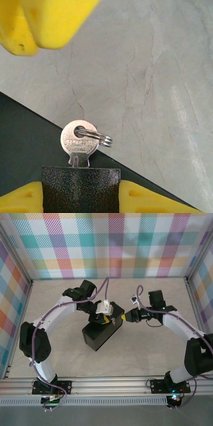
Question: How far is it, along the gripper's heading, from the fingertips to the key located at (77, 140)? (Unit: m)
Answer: 0.013

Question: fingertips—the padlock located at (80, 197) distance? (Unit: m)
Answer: 0.009

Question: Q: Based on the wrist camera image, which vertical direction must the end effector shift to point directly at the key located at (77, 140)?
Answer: up

